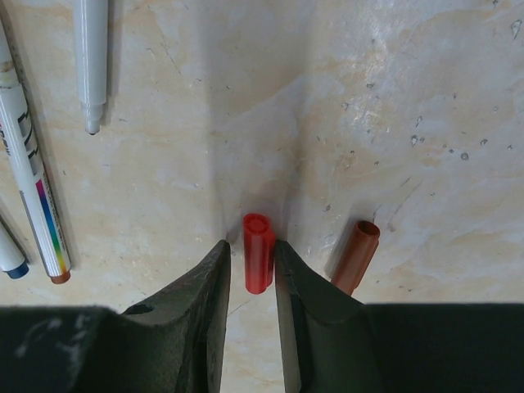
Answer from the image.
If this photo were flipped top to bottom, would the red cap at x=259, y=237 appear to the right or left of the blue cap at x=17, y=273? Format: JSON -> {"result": "right"}
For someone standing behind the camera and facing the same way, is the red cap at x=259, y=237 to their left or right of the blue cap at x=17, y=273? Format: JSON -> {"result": "right"}
